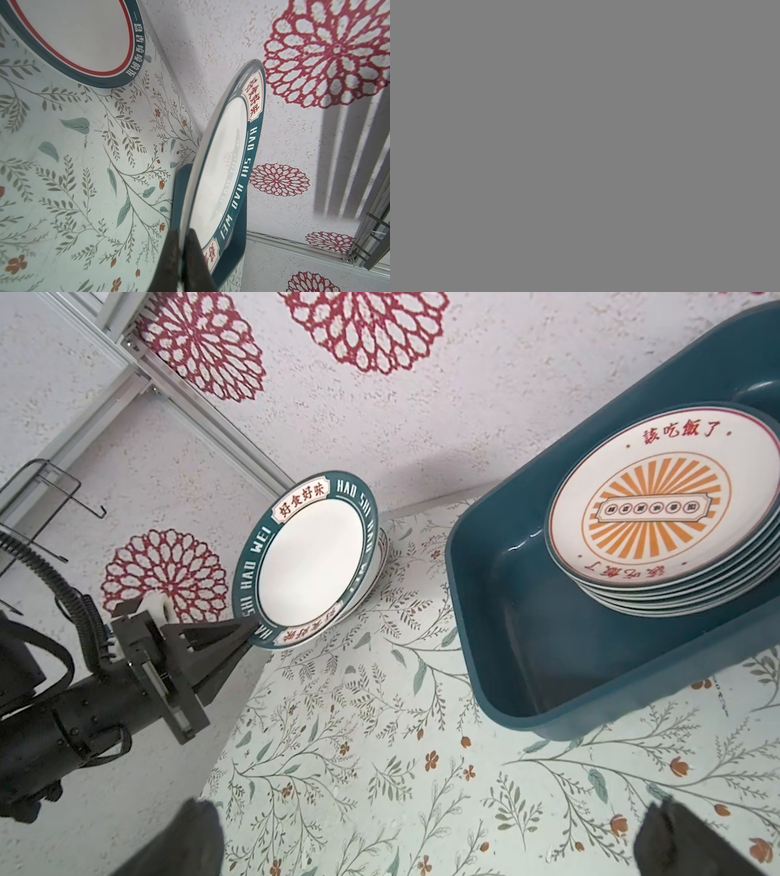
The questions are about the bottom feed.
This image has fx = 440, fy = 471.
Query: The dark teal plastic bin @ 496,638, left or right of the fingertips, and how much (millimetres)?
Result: 55 to the right
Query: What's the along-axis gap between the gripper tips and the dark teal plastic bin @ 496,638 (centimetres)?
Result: 27.8
